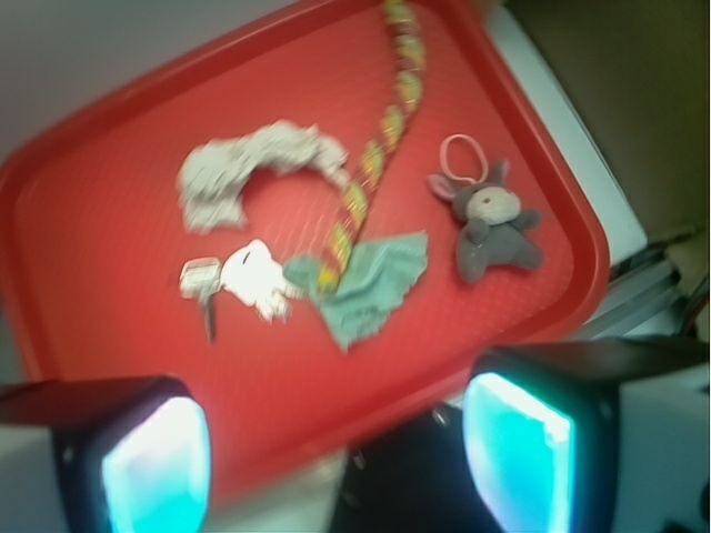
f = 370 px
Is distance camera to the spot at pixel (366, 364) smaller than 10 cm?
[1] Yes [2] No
[2] No

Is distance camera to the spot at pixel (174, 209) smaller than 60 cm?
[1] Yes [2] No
[1] Yes

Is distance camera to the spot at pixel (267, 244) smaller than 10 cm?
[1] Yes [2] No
[2] No

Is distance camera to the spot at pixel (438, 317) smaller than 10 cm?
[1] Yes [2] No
[2] No

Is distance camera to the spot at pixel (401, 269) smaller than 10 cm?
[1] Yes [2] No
[2] No

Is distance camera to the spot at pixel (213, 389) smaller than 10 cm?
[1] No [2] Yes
[1] No

